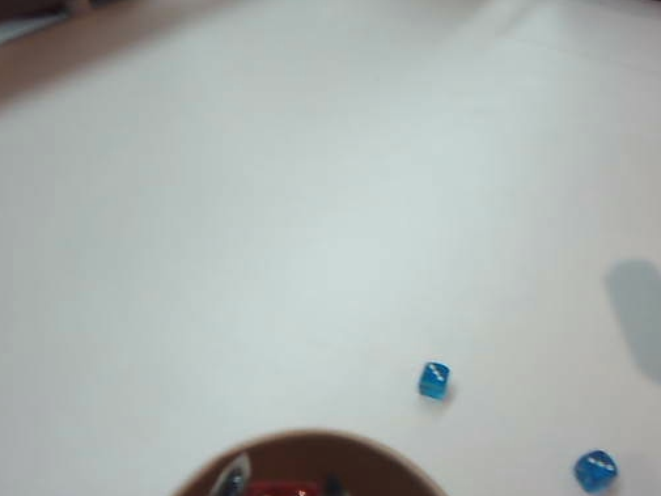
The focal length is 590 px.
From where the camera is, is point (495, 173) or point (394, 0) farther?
point (394, 0)

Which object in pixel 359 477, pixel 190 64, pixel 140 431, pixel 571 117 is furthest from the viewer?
pixel 190 64

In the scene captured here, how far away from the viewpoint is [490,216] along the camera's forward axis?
1.199 ft

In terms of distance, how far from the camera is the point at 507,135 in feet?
1.430

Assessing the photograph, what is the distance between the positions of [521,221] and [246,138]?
0.202 m

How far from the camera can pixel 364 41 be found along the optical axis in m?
0.561

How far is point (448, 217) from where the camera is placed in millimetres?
366

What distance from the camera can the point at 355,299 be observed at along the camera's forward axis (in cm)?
31.3

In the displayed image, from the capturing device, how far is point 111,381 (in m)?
0.274

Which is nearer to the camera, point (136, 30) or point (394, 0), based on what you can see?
point (136, 30)

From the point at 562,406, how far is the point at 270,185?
8.72 inches

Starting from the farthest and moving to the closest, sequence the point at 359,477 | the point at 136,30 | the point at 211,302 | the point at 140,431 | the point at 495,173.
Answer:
the point at 136,30 > the point at 495,173 > the point at 211,302 > the point at 140,431 > the point at 359,477

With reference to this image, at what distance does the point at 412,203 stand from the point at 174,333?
168mm

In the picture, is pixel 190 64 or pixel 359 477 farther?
pixel 190 64

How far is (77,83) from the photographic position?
495 mm

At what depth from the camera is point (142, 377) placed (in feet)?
0.904

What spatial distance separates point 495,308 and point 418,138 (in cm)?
17.0

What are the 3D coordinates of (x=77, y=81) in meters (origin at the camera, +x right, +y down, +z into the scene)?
(-0.208, -0.137, 0.498)

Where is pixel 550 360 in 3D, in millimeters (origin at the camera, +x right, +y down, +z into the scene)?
(105, 54, 283)

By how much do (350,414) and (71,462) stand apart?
0.117 metres

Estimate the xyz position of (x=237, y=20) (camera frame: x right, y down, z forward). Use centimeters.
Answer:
(-9.2, -22.5, 59.6)

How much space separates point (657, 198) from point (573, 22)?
0.937 feet

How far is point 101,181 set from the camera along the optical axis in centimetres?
39.2
